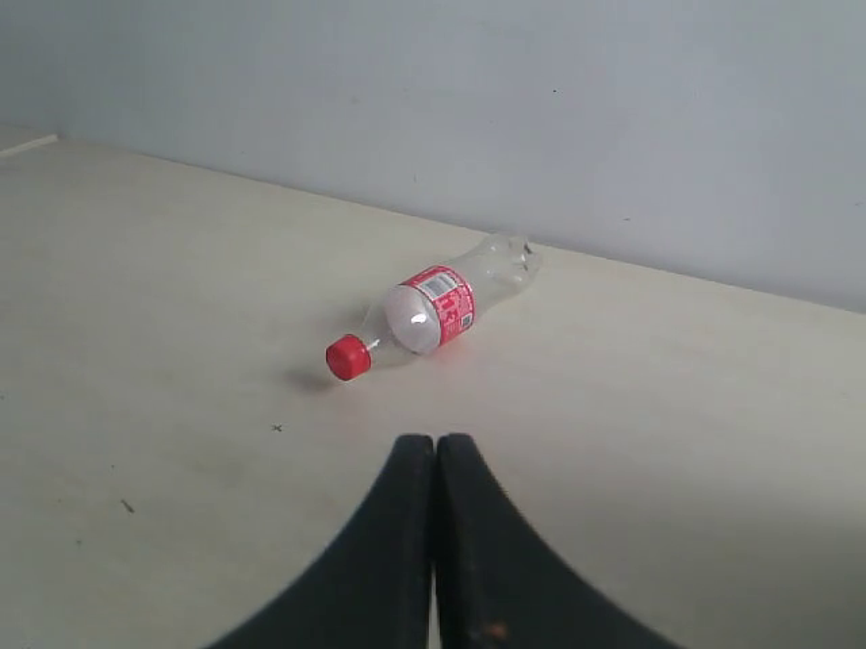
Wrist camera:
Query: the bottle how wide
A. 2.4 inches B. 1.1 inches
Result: A. 2.4 inches
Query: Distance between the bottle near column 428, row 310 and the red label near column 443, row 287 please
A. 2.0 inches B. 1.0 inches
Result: B. 1.0 inches
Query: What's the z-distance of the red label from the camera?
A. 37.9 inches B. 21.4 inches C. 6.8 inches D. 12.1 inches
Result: B. 21.4 inches
